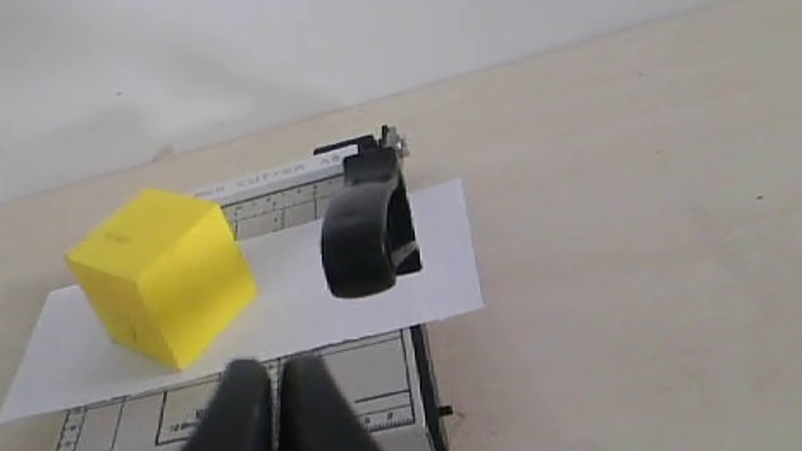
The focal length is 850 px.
Prompt: Suppose the cube seen at column 164, row 274 gets flicked horizontally so it leaves the picture as soon as possible. Does it go right or left?
Response: left

Prompt: Gust hitting the paper seen at column 71, row 365 on its centre-facing side: would it move right or left in the photo?
Response: left

